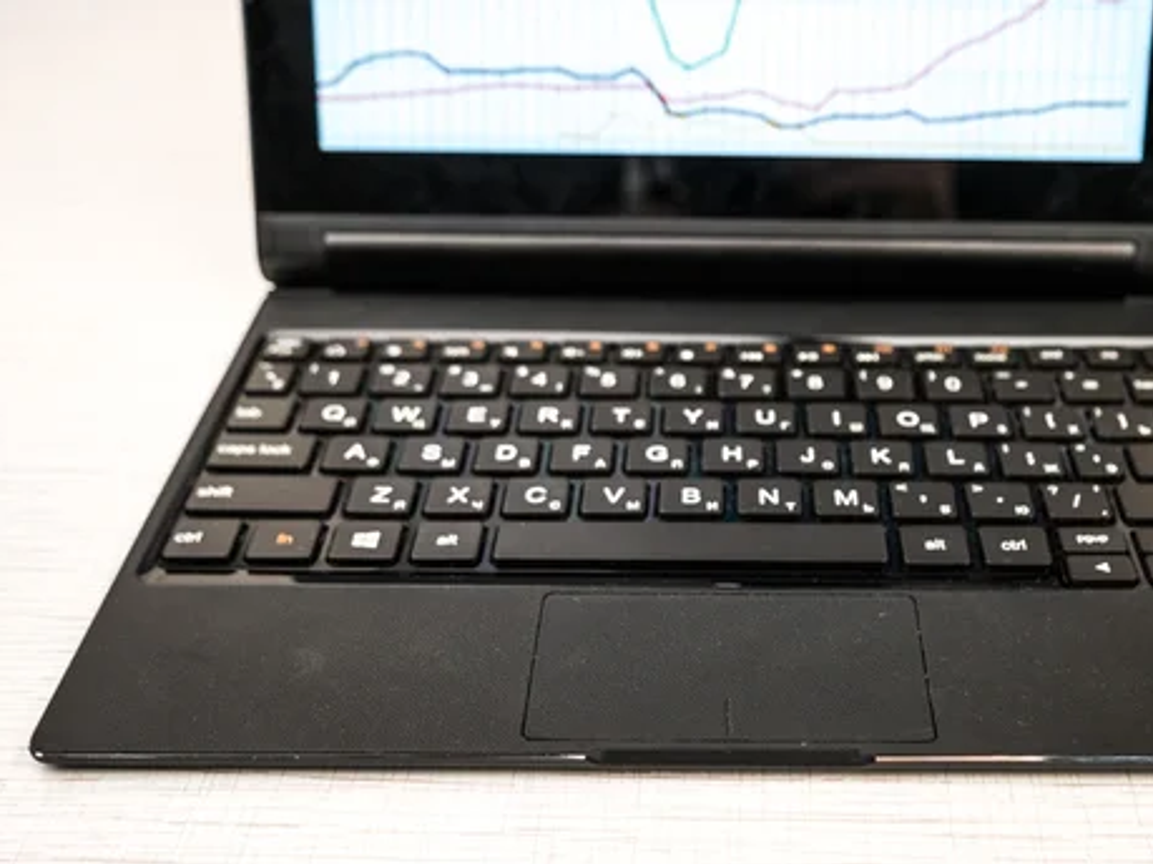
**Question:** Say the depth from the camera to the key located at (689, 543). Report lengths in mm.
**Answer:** About 445 mm.

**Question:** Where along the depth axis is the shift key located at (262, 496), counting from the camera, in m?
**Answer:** That's 0.456 m.

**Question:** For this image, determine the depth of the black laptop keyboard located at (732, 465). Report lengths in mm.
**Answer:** Its depth is about 466 mm.

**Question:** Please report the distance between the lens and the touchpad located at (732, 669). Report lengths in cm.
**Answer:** The touchpad located at (732, 669) sits about 41.9 cm away.

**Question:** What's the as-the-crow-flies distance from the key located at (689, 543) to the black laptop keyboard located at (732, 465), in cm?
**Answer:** ~2.9 cm

